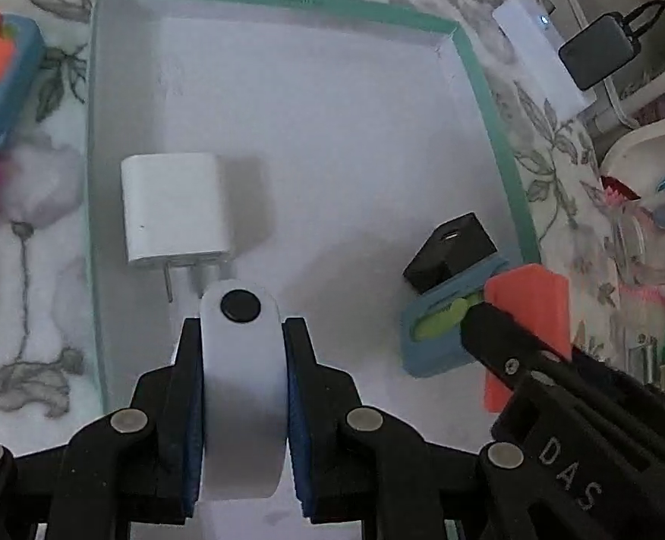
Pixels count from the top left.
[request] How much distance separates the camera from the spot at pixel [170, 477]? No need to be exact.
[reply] Looks like 67 mm.
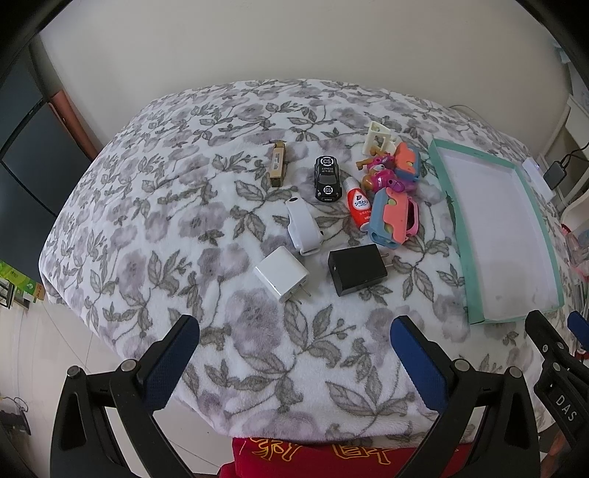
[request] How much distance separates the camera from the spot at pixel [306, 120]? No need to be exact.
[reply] Looks like 376 mm.
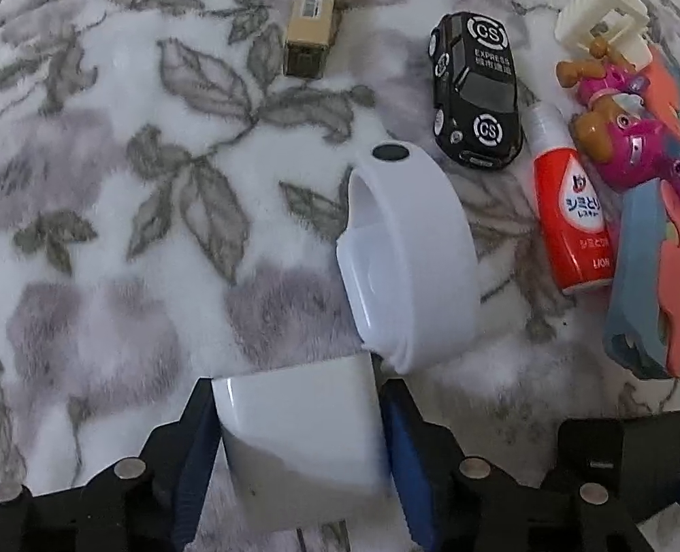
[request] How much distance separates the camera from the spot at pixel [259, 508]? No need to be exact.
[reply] Looks like 89 mm.
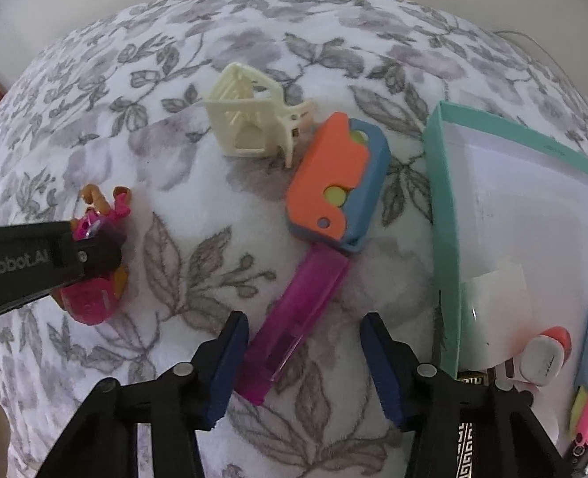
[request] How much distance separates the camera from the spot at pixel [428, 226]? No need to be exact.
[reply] Looks like 137 mm.
